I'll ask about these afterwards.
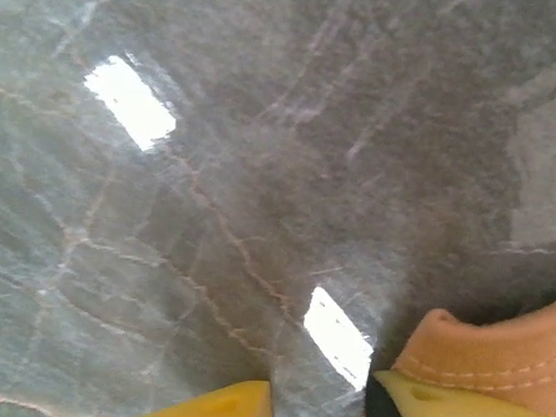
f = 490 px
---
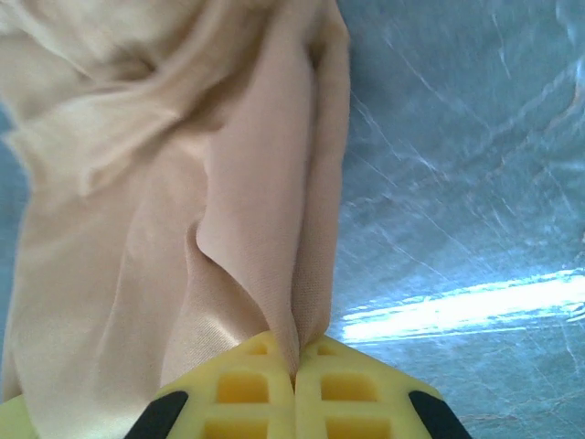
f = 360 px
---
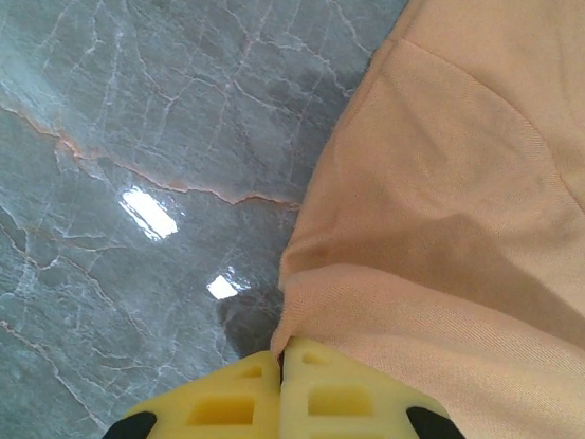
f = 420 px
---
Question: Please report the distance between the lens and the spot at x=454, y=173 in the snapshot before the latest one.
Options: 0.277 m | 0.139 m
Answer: 0.139 m

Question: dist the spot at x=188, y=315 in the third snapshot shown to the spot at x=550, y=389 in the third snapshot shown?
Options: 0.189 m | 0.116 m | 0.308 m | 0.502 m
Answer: 0.116 m

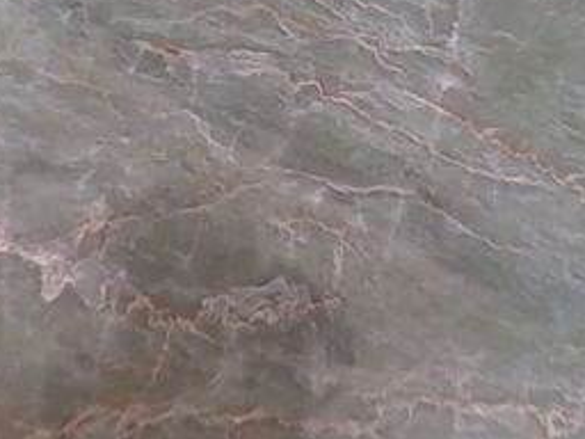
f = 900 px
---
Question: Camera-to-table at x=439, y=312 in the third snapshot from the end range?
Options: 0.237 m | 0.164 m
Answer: 0.164 m

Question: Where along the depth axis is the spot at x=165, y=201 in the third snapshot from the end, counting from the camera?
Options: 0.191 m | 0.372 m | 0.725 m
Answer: 0.191 m

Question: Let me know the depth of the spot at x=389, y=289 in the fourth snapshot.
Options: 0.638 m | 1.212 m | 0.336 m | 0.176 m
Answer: 0.176 m

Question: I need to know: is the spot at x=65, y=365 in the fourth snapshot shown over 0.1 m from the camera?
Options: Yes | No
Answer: Yes

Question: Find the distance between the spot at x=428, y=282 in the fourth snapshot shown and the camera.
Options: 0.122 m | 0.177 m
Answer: 0.177 m

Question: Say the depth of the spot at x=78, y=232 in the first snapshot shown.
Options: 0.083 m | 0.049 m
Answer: 0.083 m

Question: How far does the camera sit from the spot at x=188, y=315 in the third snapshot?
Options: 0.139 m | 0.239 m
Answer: 0.139 m

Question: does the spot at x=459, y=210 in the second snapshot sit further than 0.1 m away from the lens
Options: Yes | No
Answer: Yes

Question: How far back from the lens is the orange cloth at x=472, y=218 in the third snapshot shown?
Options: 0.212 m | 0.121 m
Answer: 0.121 m

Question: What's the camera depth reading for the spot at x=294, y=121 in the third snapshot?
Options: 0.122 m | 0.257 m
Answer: 0.122 m

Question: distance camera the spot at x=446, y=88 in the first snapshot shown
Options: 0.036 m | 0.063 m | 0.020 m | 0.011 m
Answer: 0.063 m

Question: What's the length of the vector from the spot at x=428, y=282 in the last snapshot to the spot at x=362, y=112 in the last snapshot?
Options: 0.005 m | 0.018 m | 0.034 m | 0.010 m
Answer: 0.034 m

